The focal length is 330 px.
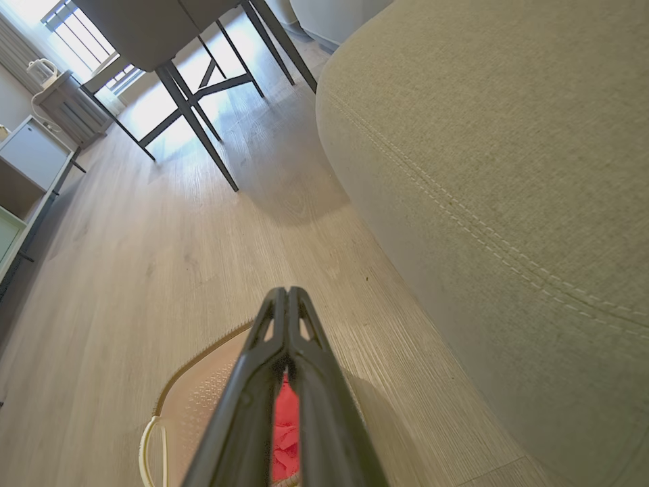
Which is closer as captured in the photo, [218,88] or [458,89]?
[458,89]

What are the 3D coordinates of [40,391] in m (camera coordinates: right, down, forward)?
(-0.886, 0.466, 0.930)

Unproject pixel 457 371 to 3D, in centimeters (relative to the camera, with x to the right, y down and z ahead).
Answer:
(18.0, 17.6, 48.0)

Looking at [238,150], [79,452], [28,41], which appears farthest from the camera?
[28,41]

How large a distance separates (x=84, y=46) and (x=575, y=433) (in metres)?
4.14

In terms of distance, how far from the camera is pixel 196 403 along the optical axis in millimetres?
516

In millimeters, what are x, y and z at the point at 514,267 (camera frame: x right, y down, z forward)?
(117, 15, 221)

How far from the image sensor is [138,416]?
0.69 m

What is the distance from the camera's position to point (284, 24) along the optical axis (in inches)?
67.11

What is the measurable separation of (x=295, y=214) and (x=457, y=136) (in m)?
0.61

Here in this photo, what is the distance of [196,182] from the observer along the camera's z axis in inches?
49.63

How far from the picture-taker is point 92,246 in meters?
1.41

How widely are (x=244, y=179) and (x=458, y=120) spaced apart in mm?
910

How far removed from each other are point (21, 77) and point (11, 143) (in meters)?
1.51

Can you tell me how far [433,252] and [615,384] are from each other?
134 mm

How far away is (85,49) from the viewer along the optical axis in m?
2.90

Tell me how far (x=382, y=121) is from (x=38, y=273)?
201.7 centimetres

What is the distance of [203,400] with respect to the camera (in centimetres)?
52.2

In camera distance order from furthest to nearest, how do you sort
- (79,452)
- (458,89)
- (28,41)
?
(28,41)
(79,452)
(458,89)

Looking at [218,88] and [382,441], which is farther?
[218,88]

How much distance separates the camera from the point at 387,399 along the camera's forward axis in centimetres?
49.6

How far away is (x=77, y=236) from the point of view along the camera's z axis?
1.60 m

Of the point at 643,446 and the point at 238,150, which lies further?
the point at 238,150
